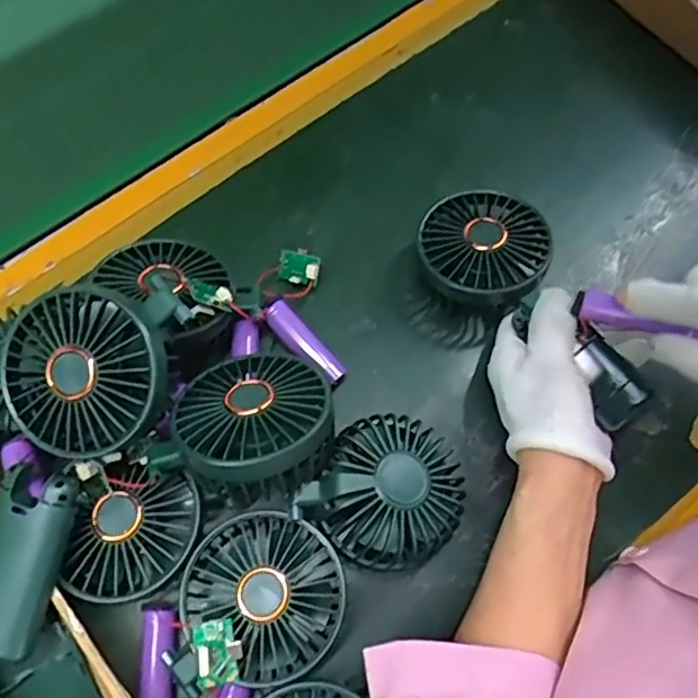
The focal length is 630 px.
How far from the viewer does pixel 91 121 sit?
2.045ft

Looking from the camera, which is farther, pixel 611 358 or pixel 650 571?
pixel 611 358

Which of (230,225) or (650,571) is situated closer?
(650,571)

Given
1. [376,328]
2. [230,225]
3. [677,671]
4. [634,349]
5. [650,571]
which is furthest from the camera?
[230,225]

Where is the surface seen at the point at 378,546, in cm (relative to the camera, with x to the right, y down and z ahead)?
(1.7, 10.9, 35.0)

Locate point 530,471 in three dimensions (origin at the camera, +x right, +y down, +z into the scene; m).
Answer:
(0.101, 0.068, 0.349)

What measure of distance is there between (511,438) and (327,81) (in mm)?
322

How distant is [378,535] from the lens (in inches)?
13.74

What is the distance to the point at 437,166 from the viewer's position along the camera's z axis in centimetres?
53.0

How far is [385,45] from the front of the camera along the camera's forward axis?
534 mm

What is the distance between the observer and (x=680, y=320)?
337 mm

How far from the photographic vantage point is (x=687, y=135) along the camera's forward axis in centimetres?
48.2

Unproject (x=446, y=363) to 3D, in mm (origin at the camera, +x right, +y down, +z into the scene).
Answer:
(69, 10, 447)

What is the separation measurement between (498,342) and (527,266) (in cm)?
5.2

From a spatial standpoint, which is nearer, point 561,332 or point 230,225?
point 561,332

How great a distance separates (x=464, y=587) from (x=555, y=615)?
62 mm

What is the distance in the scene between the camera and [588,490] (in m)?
0.345

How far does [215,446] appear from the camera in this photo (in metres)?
0.323

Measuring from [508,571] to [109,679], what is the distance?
21.1 cm

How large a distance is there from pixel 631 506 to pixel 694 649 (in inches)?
5.51

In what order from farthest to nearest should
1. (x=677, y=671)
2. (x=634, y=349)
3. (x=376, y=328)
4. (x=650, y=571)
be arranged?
1. (x=376, y=328)
2. (x=634, y=349)
3. (x=650, y=571)
4. (x=677, y=671)

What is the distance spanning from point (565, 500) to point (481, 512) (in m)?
0.071

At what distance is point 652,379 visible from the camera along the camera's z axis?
415mm
